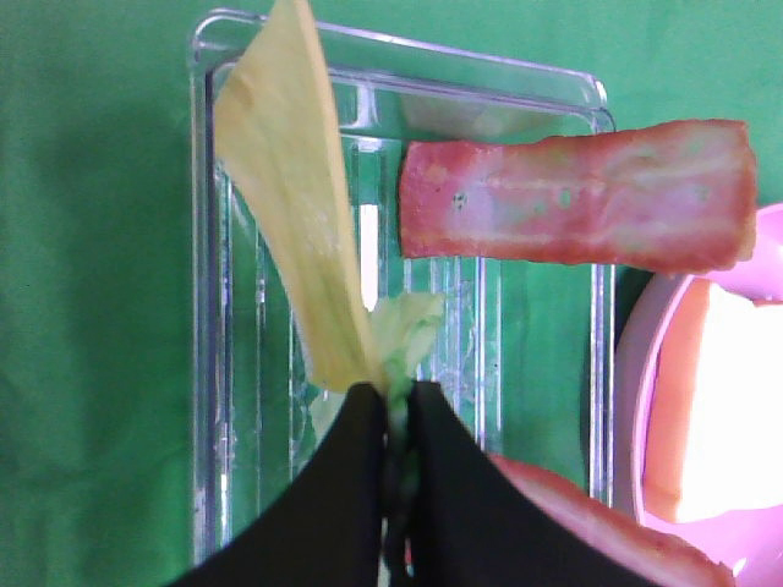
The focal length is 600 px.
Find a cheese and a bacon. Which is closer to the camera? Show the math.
Cheese: at (716, 412), depth ≈ 26.8 cm
Bacon: at (656, 198), depth ≈ 18.5 cm
Comparison: 18.5 < 26.8
Answer: bacon
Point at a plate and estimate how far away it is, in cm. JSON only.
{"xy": [743, 538], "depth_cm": 31.9}
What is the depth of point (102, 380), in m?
0.173
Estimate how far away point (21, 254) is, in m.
0.163
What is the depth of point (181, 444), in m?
0.184
